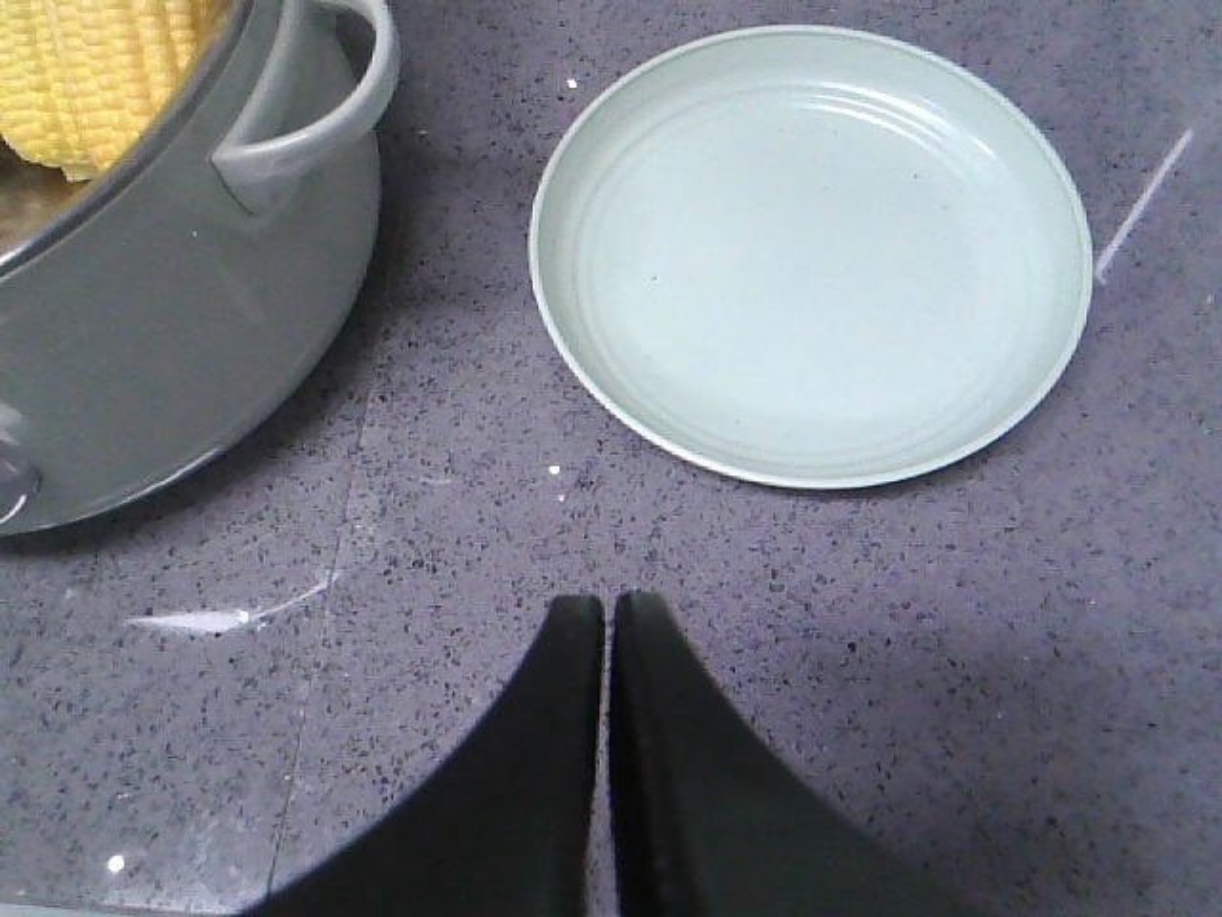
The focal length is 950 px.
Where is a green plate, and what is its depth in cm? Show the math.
Location: (812, 251)
Endpoints: (535, 202), (1088, 313)
Span in the image = √((1088 - 535)² + (313 - 202)²) = 564 px
Real span ≈ 19.2 cm
Distance = focal length · real span / span in the image = 950 · 19.2 / 564 = 32.3 cm
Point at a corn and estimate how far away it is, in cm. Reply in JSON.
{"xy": [105, 73], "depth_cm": 26.7}
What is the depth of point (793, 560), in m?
0.32
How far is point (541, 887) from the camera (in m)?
0.06
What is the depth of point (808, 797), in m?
0.08
